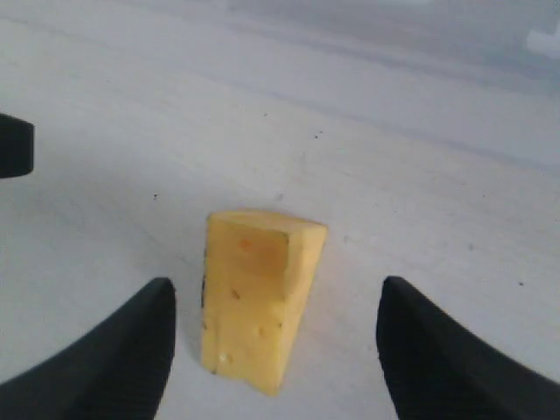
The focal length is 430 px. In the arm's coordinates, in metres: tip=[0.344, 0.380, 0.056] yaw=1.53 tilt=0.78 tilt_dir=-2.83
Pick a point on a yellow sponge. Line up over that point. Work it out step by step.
Yellow sponge: at (258, 297)
Spot straight below the gripper: (321, 323)
Gap right in the image ~ -0.015 m
Gap up in the image ~ 0.006 m
Image right, in the arm's axes = (cos(yaw), sin(yaw)) = (cos(1.53), sin(1.53)) = (0.041, 0.999)
Image up, in the arm's axes = (-sin(yaw), cos(yaw)) = (-0.999, 0.041)
Move = gap right * image right + gap up * image up = -0.015 * (0.041, 0.999) + 0.006 * (-0.999, 0.041) = (-0.007, -0.015) m
Goal = tip + move = (0.344, 0.380) + (-0.007, -0.015) = (0.337, 0.365) m
Distance to move = sqrt((-0.007)**2 + (-0.015)**2) = 0.017 m
Lined up before moving (within 0.02 m)? 0.017 < 0.02, so yes
